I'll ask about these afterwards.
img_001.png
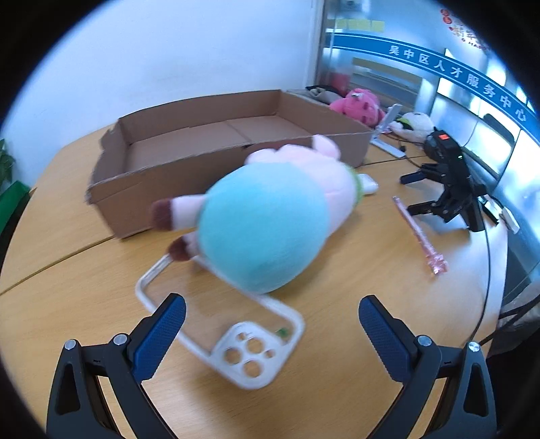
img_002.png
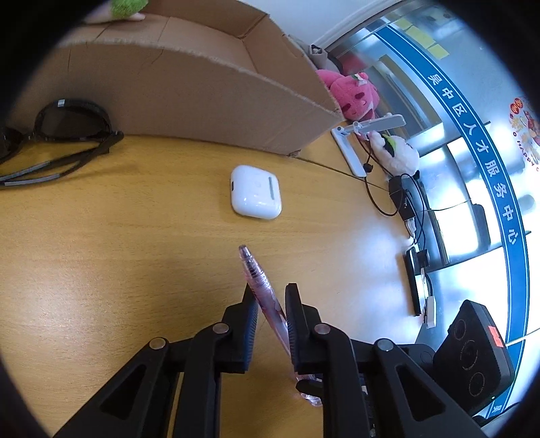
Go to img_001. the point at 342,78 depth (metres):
0.851
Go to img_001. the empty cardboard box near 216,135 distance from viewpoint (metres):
0.405
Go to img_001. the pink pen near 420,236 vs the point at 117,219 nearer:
point at 117,219
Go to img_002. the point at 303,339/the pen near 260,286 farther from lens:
pen near 260,286
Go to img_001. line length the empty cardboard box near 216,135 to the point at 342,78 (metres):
0.931
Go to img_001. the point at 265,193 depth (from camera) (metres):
0.128
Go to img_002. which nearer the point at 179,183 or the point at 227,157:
point at 179,183
